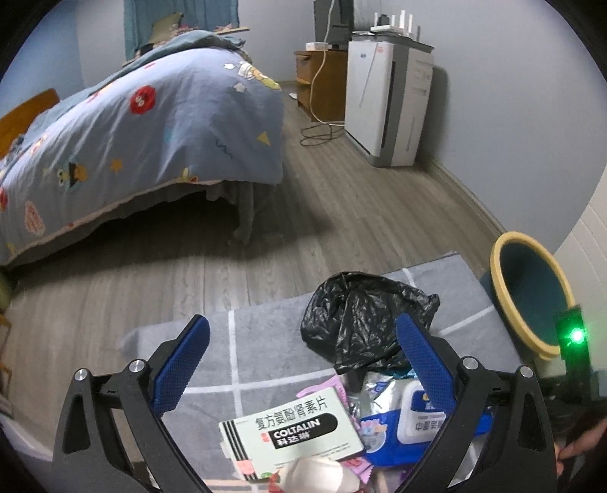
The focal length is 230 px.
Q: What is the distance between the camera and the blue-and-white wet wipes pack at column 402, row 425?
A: 14.5 centimetres
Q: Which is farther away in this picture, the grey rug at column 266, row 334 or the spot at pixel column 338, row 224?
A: The spot at pixel column 338, row 224
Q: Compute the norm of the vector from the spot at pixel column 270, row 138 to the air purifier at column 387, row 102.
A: 55.7 centimetres
